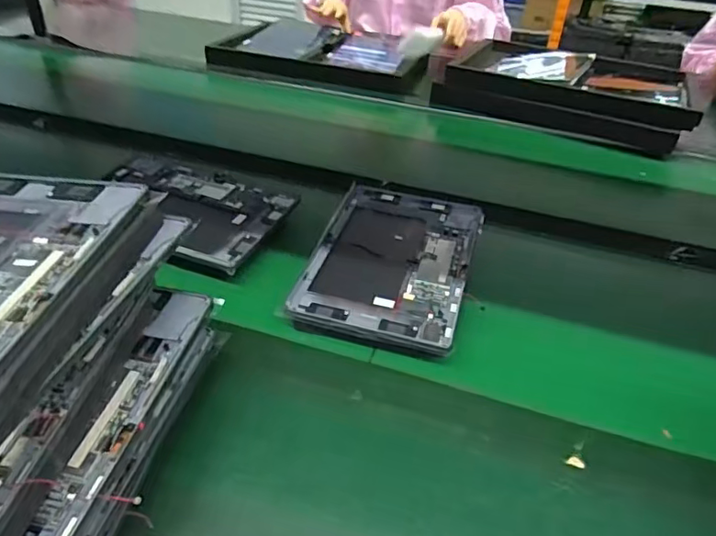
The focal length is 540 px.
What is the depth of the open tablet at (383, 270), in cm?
61.0
